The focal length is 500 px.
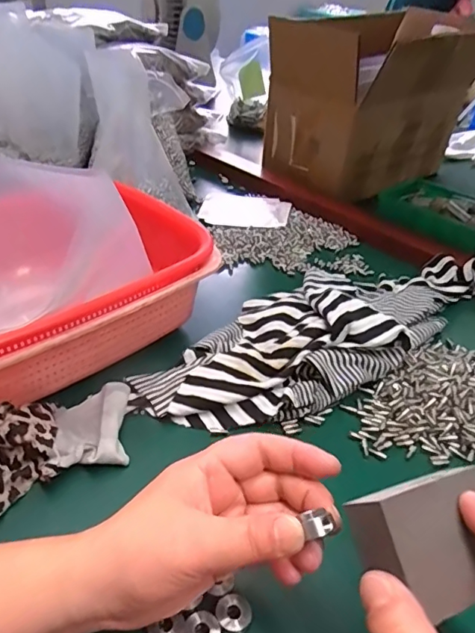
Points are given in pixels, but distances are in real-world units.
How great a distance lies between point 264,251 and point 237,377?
0.254 meters

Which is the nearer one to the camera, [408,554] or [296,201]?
[408,554]

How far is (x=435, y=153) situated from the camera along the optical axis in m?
0.865

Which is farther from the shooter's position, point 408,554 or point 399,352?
point 399,352

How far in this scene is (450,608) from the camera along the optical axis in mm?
194

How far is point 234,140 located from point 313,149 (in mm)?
356

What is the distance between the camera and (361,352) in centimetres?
43.2

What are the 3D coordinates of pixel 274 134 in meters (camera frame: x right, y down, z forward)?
(0.056, -0.281, 0.798)

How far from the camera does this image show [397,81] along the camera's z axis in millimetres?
674

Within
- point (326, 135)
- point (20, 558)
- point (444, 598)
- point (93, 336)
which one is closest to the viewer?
point (444, 598)

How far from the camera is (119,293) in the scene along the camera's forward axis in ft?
1.253

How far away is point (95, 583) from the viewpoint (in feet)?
0.703

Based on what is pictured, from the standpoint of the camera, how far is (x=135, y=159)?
0.565 m

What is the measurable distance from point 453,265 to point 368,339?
0.204 m

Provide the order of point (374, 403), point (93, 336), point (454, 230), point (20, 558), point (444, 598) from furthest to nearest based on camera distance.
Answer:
point (454, 230) → point (374, 403) → point (93, 336) → point (20, 558) → point (444, 598)

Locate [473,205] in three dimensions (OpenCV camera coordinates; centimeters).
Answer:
(30.0, -13.9, 66.0)

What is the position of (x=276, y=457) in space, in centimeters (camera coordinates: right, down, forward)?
(2.0, 7.4, 25.6)

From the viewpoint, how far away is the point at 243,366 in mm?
422

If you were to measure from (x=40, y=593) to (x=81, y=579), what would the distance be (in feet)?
0.070

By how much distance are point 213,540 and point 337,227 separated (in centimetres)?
54.9

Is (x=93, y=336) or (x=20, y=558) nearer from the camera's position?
(x=20, y=558)

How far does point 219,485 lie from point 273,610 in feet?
0.338

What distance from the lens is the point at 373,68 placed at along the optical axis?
2.309 ft
